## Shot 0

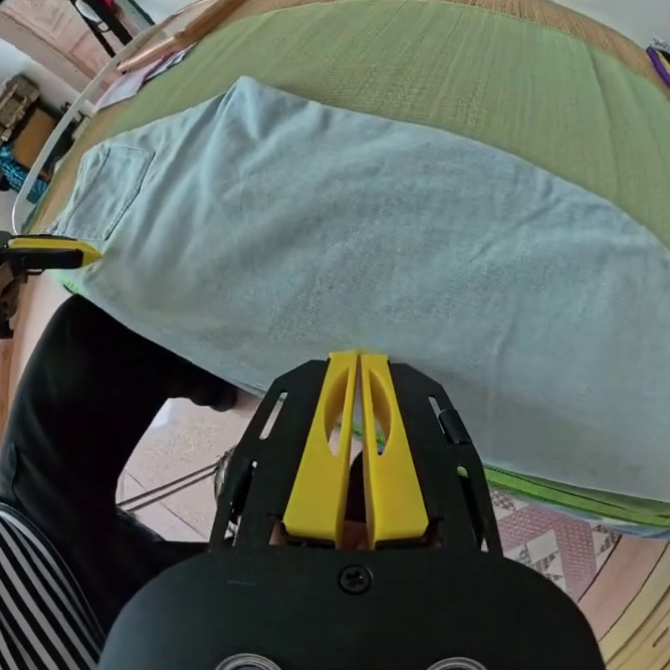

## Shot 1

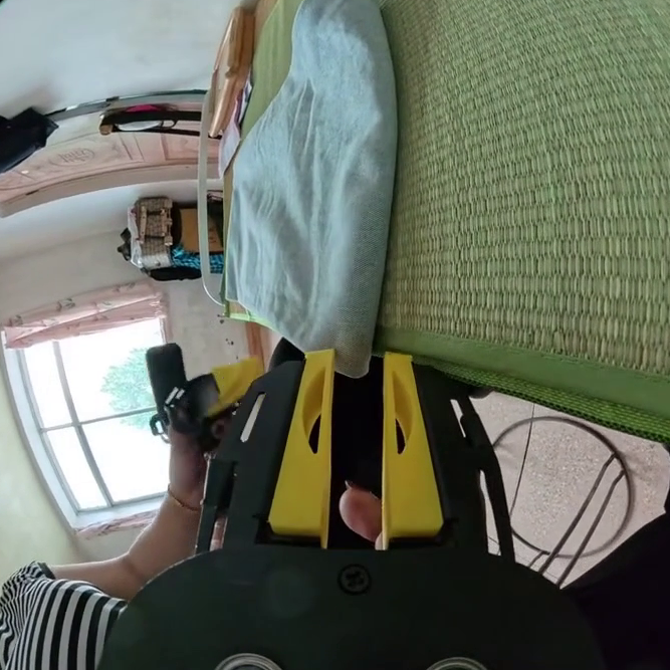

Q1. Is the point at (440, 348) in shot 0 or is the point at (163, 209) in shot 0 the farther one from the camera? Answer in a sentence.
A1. Of the point at (440, 348) in shot 0 and the point at (163, 209) in shot 0, the one with the larger depth is the point at (163, 209) in shot 0.

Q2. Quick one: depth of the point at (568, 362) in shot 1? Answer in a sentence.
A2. The z-distance from the camera to the point at (568, 362) in shot 1 is 5 inches.

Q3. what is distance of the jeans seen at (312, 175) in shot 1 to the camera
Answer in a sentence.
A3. The jeans seen at (312, 175) in shot 1 is at a depth of 13 inches.

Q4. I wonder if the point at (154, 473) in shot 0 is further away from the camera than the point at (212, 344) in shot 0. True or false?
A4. True.

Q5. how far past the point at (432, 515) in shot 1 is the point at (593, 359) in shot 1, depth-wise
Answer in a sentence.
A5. The distance from the camera to the point at (593, 359) in shot 1 exceeds that to the point at (432, 515) in shot 1 by 2 inches.

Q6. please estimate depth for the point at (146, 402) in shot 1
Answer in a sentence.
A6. Seen from the camera, the point at (146, 402) in shot 1 lies at a depth of 142 inches.

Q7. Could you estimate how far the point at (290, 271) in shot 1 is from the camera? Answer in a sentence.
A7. Measured from the camera, the point at (290, 271) in shot 1 is 14 inches away.

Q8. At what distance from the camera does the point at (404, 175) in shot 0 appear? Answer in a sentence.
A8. The distance from the camera to the point at (404, 175) in shot 0 is 11 inches.

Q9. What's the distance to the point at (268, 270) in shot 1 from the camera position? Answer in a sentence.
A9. The point at (268, 270) in shot 1 appears at a camera distance of 16 inches.

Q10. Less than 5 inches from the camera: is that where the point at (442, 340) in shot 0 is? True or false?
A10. False.

